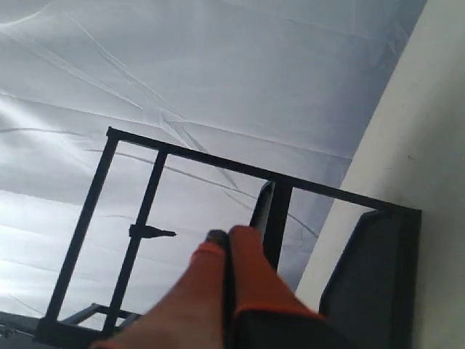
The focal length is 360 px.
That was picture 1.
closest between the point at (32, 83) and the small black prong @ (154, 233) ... the small black prong @ (154, 233)
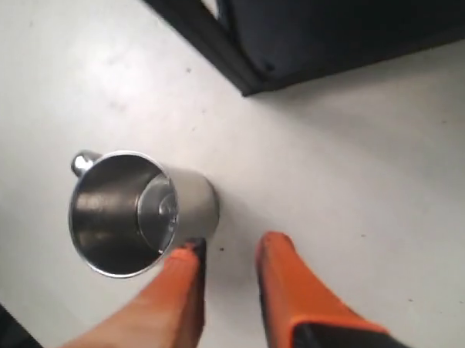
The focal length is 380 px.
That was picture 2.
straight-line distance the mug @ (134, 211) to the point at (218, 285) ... 0.09m
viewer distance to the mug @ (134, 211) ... 0.32m
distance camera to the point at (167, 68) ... 0.35m
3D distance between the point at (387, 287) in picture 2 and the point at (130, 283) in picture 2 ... 0.23m
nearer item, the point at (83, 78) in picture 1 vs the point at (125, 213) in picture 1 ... the point at (83, 78) in picture 1
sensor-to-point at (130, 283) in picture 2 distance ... 0.09m
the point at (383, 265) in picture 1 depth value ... 0.46m
